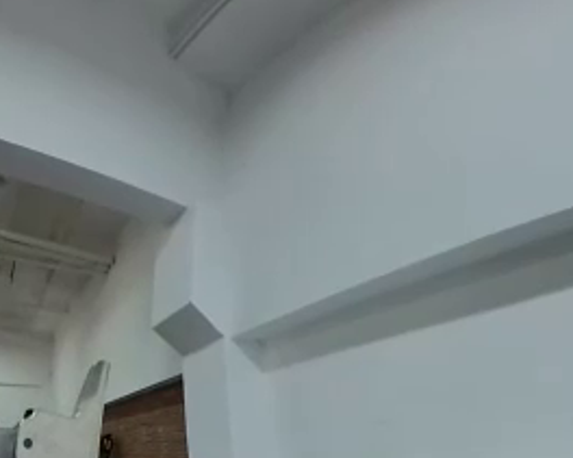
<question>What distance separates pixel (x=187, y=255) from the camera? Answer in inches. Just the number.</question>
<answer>60.9</answer>
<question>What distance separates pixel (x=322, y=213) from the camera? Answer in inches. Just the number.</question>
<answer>48.9</answer>
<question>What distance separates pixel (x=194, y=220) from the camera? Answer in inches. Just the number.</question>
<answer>64.1</answer>
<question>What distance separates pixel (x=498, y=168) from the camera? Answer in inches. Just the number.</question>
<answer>32.1</answer>
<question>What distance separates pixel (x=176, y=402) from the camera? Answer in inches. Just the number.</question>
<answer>78.5</answer>
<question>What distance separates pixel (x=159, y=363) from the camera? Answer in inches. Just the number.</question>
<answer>78.3</answer>
